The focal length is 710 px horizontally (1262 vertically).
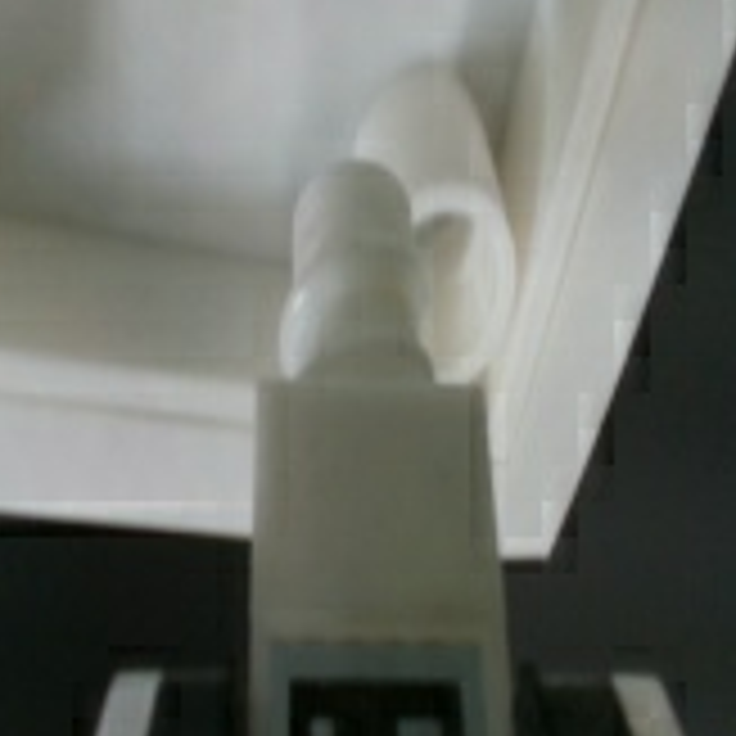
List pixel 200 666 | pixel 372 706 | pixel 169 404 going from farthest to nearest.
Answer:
pixel 200 666, pixel 169 404, pixel 372 706

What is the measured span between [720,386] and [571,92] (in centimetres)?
10.4

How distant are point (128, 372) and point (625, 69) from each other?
0.348 feet

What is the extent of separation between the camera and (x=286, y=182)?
166 millimetres

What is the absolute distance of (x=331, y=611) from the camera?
0.079 m

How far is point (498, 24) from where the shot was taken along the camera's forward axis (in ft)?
0.518

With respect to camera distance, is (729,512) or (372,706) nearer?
(372,706)

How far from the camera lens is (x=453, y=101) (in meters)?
0.158

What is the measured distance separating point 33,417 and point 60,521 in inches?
2.36

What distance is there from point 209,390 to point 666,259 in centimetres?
12.2

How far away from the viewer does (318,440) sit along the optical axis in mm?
84

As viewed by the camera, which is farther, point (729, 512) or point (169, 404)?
point (729, 512)

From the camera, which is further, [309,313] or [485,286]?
[485,286]

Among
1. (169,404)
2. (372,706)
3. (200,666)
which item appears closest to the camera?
(372,706)

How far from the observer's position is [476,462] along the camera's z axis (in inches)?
3.33

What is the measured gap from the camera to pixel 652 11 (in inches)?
5.24

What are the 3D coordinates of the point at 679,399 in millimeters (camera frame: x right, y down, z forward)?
(92, 5, 217)

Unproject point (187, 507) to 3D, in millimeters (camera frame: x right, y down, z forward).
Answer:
(-42, 18, 165)

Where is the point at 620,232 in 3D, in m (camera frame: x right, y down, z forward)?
(0.052, -0.016, 0.151)

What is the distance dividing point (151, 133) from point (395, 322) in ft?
0.281

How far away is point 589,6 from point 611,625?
0.158 meters

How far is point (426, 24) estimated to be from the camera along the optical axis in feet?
0.509

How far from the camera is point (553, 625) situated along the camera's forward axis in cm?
25.5
